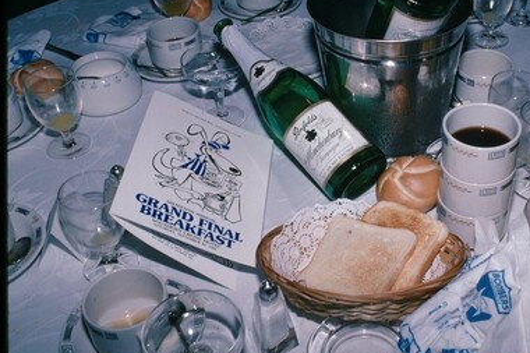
1. Please report the distance between the lens and the menu card. In mm, please.
1153
2. I want to know how far the wicker bread basket is from the camera. In mm, please.
993
3. Give me the direct distance from the white lace doily at (313, 233) to the spot at pixel (359, 55). In mm, please.
221
4. How much distance separates the camera from the white lace doily at (313, 233)? In mm, please.
1094
